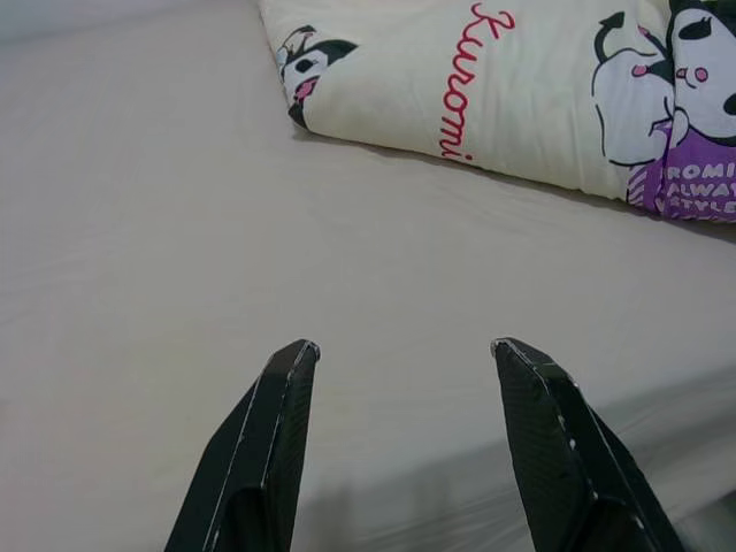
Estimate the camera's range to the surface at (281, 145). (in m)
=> 0.491 m
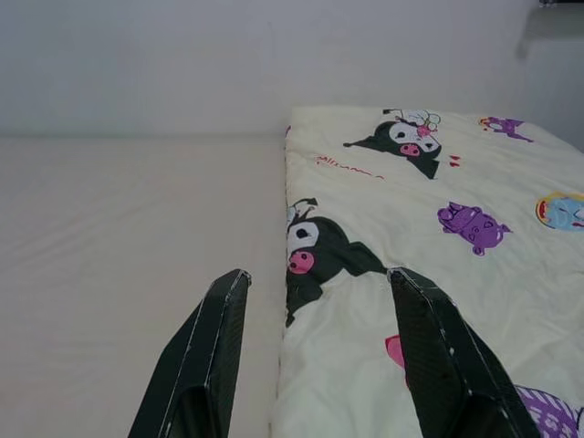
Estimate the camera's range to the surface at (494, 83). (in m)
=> 0.929 m
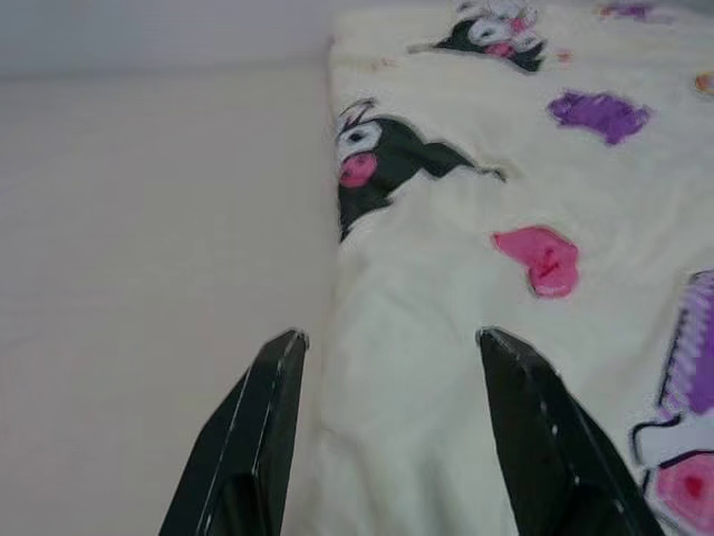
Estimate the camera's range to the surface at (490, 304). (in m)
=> 0.283 m
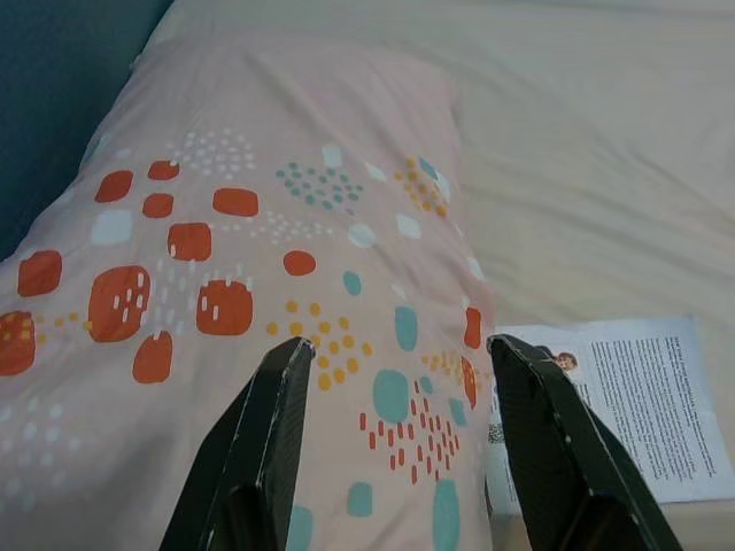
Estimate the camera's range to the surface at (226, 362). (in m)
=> 0.248 m
